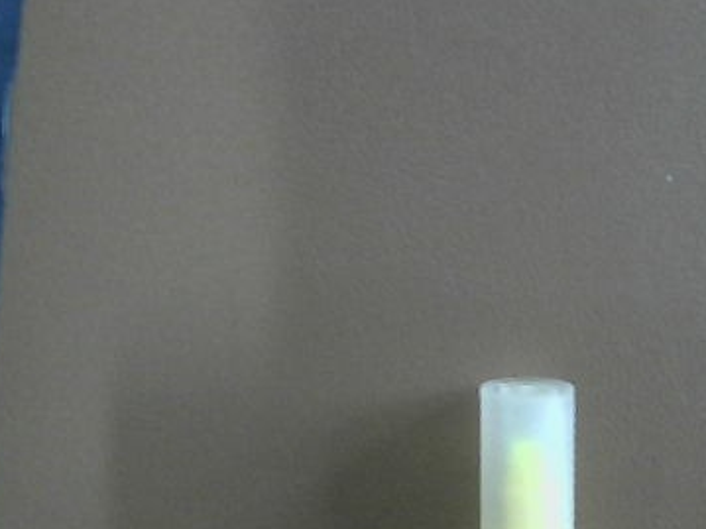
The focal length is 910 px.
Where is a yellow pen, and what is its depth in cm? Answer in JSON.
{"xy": [526, 411], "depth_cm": 14.2}
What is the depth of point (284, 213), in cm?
15.5
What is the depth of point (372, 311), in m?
0.16
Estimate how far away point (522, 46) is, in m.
0.16
